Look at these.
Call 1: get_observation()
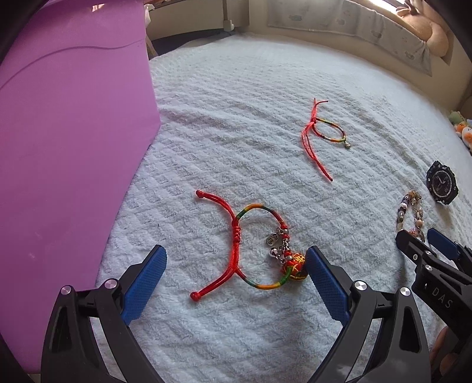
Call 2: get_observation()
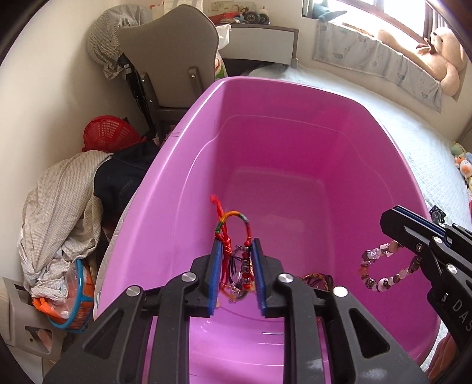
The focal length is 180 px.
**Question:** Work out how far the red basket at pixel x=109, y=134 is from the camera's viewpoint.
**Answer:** Looks like 654 mm.

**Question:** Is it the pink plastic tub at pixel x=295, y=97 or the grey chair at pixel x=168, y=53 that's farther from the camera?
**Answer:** The grey chair is deeper.

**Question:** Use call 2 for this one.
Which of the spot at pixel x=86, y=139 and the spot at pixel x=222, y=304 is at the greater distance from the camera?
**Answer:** The spot at pixel x=86, y=139, by depth.

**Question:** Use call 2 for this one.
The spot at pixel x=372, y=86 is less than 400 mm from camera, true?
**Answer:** No

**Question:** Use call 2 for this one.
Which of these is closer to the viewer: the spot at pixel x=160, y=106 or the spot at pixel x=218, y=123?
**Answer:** The nearer one is the spot at pixel x=218, y=123.

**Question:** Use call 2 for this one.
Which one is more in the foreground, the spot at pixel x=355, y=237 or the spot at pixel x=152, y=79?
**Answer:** That's the spot at pixel x=355, y=237.

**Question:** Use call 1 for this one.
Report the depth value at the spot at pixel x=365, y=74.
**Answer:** Looks like 396 mm.

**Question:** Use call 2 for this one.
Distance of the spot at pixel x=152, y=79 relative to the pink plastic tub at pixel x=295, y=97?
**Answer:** Straight line: 719 mm.

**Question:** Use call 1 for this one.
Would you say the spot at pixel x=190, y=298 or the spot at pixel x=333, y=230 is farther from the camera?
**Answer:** The farther one is the spot at pixel x=333, y=230.

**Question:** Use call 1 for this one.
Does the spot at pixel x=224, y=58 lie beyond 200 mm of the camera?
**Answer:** Yes

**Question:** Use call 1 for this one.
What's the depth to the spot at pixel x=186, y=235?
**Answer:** I'd estimate 131 mm.

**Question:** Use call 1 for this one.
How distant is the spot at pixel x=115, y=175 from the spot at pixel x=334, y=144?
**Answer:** They're about 229 mm apart.

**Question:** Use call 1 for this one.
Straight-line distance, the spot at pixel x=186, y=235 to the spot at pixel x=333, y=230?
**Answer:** Best guess: 116 mm.

